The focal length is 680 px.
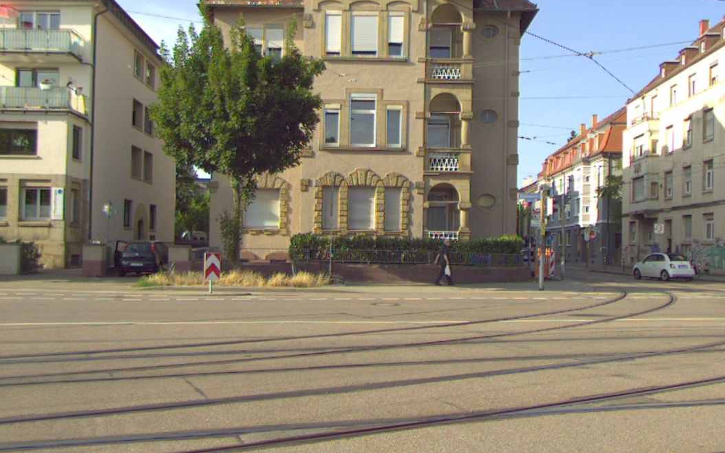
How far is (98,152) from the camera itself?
1344 inches

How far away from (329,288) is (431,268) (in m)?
7.11

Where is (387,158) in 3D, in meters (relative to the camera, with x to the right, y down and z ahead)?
(1.13, -2.94, 30.64)

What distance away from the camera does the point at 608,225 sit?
226 feet

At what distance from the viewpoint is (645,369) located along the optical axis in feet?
25.6

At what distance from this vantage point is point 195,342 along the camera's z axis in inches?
362

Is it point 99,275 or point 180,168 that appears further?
point 180,168

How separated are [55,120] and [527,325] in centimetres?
2582

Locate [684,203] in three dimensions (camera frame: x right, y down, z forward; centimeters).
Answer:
(2282, -161, 4907)

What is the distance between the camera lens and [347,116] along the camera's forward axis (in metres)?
30.7

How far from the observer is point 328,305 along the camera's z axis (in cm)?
1410

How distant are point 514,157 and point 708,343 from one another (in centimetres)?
2308

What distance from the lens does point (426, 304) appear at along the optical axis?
14906 mm

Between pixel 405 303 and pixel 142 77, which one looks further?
pixel 142 77

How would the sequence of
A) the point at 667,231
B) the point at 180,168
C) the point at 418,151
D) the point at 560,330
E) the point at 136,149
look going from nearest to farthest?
the point at 560,330 → the point at 418,151 → the point at 136,149 → the point at 667,231 → the point at 180,168

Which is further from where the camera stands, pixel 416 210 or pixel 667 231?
pixel 667 231

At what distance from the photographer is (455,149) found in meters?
30.8

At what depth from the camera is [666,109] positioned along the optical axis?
52.5 m

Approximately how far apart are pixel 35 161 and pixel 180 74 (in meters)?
12.4

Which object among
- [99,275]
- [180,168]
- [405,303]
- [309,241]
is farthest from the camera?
[180,168]

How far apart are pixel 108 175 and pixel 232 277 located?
53.8 feet

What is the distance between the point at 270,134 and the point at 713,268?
1299 inches

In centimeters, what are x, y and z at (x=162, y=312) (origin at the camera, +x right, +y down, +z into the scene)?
(-368, 153, 1227)
